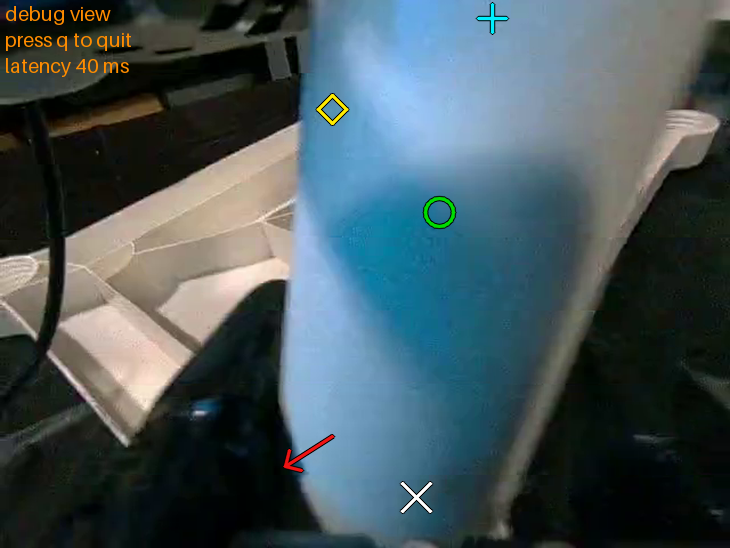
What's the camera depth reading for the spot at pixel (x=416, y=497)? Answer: Roughly 6.7 cm
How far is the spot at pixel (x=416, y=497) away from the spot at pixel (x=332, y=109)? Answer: Roughly 5.7 cm
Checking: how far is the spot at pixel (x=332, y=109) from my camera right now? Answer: Roughly 5.4 cm
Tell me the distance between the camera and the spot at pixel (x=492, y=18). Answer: Roughly 4.5 cm
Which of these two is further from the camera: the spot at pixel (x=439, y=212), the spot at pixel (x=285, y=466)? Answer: The spot at pixel (x=285, y=466)
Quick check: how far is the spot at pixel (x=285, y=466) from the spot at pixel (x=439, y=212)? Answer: Roughly 5.0 cm
